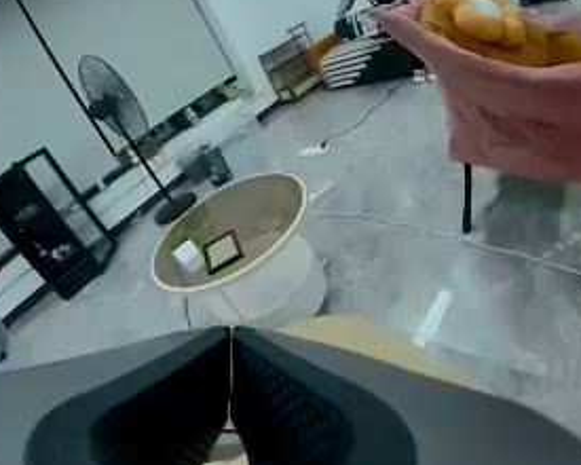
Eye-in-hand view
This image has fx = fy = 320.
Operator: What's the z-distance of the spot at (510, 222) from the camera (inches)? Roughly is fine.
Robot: 46 in
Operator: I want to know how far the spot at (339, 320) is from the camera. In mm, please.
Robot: 629 mm
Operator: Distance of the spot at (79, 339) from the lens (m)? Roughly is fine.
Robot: 1.75 m
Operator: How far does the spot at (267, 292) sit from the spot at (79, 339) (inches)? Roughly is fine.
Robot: 60 in
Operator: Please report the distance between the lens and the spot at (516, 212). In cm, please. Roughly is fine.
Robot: 118 cm
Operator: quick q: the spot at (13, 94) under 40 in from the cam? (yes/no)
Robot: No
